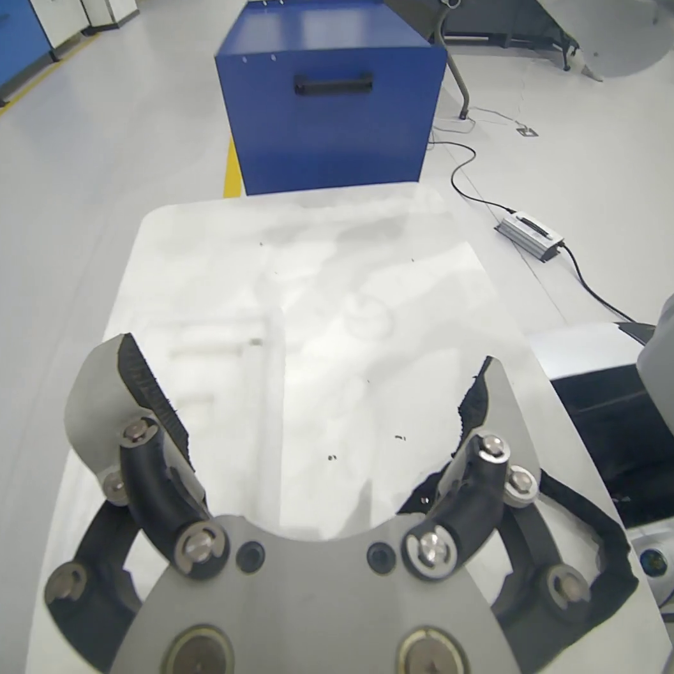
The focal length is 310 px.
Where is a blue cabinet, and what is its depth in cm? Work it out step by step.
Pixel: (330, 95)
Edge pixels: (225, 100), (440, 81)
Span in the image = √((440 - 225)² + (100 - 81)²) = 216 px
Actual span ≈ 39.9 cm
Distance = focal length · actual span / span in the image = 310 · 39.9 / 216 = 57.3 cm
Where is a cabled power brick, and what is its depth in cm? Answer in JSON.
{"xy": [528, 233], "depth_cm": 134.9}
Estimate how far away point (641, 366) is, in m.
0.37
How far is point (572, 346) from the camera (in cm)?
71.4
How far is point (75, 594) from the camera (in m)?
0.06
